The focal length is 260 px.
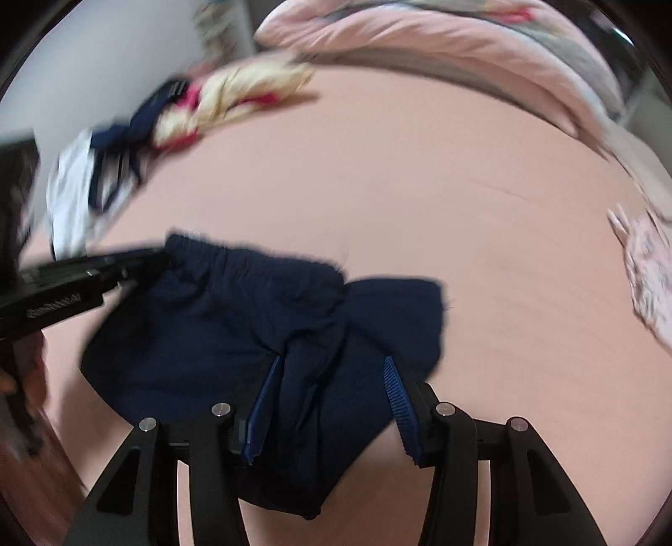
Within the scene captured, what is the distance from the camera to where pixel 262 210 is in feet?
0.657

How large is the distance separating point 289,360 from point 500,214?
0.640 ft

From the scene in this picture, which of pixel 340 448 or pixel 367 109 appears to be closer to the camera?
pixel 340 448

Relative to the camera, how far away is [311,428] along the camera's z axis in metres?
0.109

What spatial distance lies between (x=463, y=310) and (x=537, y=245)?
101 mm

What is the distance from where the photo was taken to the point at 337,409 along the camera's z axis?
0.375ft

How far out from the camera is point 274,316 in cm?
14.0

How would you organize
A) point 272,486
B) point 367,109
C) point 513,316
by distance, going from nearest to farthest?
point 272,486, point 513,316, point 367,109

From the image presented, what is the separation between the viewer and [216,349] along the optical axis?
0.136 m

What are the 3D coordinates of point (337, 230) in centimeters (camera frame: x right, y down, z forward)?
(0.1, -4.3, 18.0)

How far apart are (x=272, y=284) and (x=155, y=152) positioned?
347mm

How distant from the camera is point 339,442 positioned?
106mm

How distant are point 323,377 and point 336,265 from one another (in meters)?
0.071

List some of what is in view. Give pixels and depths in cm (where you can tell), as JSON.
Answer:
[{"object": "shorts", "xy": [235, 318], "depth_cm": 14.4}, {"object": "pale patterned garment", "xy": [647, 269]}]

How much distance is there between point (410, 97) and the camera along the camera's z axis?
32.9cm

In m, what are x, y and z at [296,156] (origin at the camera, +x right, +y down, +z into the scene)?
(-0.041, -0.142, 0.243)

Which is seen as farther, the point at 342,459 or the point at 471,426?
the point at 342,459

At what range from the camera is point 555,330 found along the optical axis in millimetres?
122
